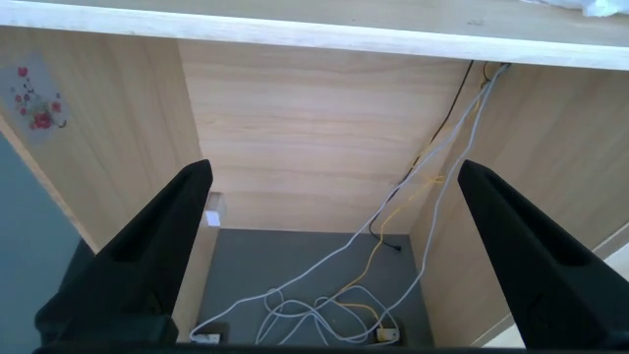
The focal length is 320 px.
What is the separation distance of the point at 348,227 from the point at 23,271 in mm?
1003

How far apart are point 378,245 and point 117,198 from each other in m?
0.88

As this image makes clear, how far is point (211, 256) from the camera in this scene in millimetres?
1106

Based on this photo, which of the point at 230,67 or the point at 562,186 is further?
the point at 230,67

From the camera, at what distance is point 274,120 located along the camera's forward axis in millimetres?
870

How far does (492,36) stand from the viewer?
238mm

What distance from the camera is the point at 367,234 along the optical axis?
3.983 ft

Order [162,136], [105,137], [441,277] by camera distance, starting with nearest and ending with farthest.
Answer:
[105,137] → [162,136] → [441,277]

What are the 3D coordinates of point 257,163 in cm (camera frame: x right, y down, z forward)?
(-17.3, -6.7, 97.6)

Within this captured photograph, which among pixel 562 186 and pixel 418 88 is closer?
pixel 562 186

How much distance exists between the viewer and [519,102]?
0.69 m

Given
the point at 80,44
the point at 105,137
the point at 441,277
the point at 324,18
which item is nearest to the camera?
the point at 324,18

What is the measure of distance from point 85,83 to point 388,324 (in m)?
0.97

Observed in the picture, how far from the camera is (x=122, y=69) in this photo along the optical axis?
524 mm

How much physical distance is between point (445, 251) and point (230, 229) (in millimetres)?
718

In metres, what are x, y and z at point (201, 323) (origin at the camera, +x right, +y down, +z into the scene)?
(-0.342, 0.407, 0.997)

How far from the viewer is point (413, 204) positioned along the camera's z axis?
1.10 metres

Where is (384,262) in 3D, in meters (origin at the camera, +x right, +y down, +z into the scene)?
(0.237, 0.261, 1.151)

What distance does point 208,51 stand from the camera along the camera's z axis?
73.7 centimetres

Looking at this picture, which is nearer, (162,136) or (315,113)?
(162,136)

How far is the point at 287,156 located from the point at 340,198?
242 millimetres

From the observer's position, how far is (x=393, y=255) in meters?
1.17

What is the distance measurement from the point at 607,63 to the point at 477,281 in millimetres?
671
